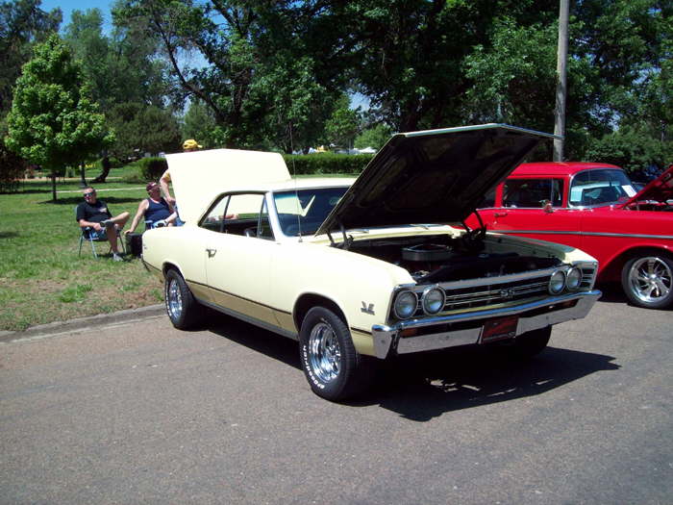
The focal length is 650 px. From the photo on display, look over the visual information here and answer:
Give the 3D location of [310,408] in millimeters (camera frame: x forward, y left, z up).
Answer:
(4633, 189, -1115)

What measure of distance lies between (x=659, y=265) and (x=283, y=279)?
4.75m

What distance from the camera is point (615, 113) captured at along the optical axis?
18297 mm

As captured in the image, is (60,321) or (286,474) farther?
(60,321)

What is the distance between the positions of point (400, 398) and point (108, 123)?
48.5 metres

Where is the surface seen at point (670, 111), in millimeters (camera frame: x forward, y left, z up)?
(20062, -10355, 4380)

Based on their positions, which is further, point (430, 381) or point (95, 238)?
point (95, 238)

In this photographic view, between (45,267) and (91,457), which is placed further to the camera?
(45,267)

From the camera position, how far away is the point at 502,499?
3256 mm

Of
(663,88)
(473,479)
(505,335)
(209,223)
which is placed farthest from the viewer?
(663,88)

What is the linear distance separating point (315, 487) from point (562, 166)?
6.41 metres

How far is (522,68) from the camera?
1438 cm

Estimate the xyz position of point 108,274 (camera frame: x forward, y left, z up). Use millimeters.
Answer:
(9281, 3274, -317)

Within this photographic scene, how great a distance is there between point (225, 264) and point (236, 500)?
2.79m

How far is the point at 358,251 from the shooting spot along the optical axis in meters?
5.49

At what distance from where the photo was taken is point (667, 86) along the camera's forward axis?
57.4 feet

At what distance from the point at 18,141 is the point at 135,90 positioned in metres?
43.9

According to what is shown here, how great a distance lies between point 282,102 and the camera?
1634cm

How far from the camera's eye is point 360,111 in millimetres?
20031

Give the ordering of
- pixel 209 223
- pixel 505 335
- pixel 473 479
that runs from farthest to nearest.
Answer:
pixel 209 223 > pixel 505 335 > pixel 473 479

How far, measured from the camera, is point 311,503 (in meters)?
3.29

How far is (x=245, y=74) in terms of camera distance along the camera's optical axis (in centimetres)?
1941

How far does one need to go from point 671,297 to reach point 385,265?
4.47 meters
